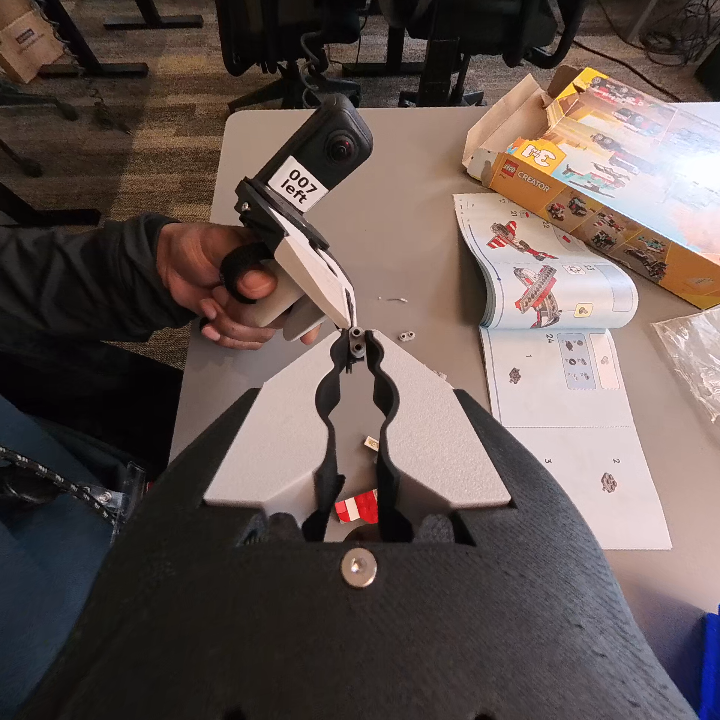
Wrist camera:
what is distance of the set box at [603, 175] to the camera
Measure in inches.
approx. 12.3 inches
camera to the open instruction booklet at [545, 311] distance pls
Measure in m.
approx. 0.270 meters
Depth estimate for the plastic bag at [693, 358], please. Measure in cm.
approx. 29.1 centimeters
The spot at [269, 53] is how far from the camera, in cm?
approx. 100.9 centimeters
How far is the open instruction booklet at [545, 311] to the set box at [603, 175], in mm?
approx. 175 millimeters
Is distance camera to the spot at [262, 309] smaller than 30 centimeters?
yes
